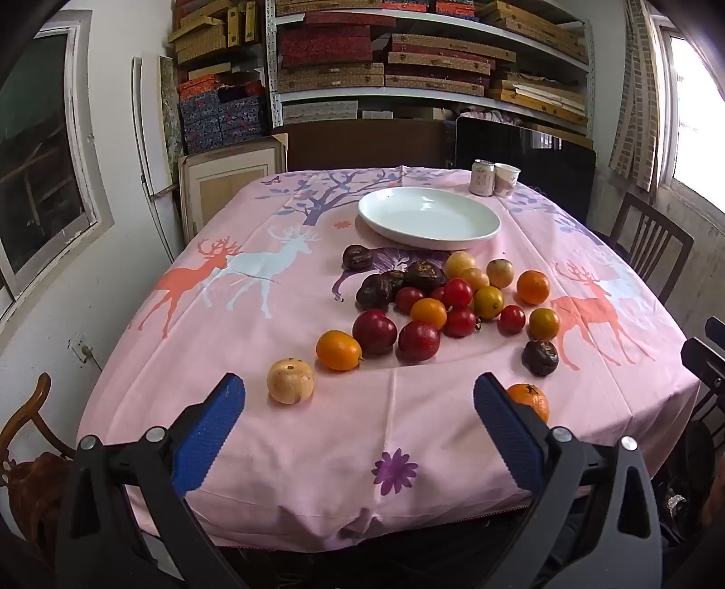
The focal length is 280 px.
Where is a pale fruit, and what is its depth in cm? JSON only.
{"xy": [290, 379], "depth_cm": 20.7}
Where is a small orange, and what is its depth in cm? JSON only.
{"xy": [532, 287], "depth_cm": 29.5}
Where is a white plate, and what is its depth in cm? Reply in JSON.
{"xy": [419, 217], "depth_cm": 50.3}
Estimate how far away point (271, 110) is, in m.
1.17
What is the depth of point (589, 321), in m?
0.27
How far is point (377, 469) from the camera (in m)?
0.17
